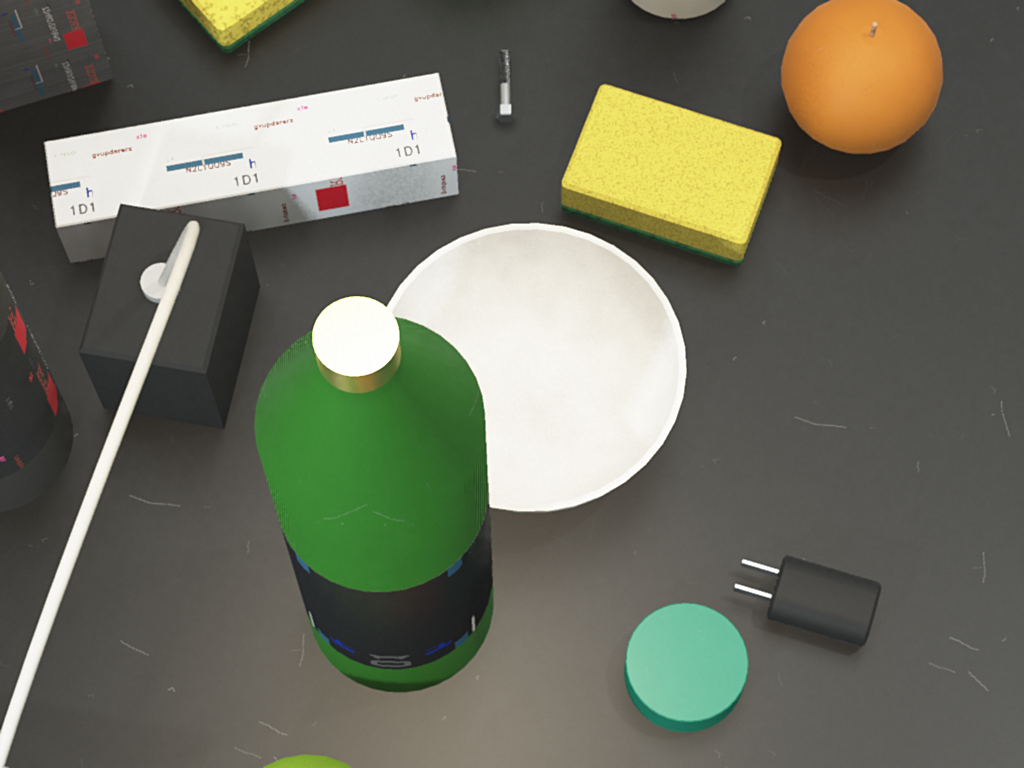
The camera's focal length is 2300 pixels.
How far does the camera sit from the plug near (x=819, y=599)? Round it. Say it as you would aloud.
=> one hundred seven centimetres
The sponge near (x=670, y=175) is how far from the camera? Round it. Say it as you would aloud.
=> one hundred fourteen centimetres
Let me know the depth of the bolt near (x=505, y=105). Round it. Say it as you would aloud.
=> one hundred eighteen centimetres
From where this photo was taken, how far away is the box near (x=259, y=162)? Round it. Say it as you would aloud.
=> one hundred thirteen centimetres
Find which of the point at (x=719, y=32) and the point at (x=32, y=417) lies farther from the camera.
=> the point at (x=719, y=32)
